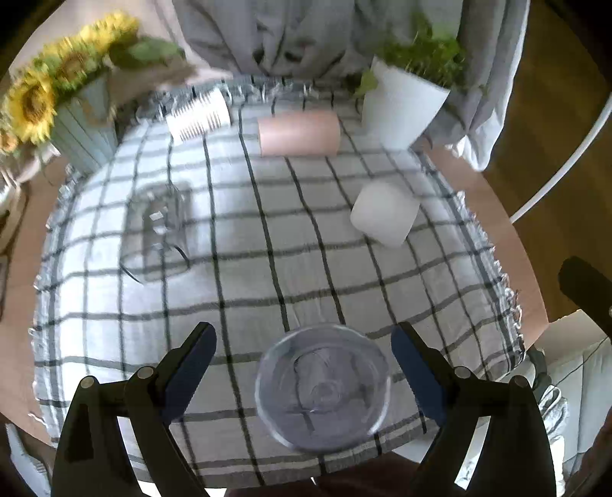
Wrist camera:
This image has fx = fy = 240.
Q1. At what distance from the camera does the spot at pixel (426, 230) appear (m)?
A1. 0.298 metres, roughly.

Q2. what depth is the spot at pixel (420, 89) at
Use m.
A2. Its depth is about 0.246 metres.

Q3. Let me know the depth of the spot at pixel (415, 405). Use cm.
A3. It's about 19.5 centimetres away.

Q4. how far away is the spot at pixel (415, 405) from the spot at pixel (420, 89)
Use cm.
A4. About 41.3 centimetres apart.

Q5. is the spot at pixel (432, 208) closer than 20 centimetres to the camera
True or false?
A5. false

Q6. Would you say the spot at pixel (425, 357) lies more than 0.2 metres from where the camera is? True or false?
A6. false

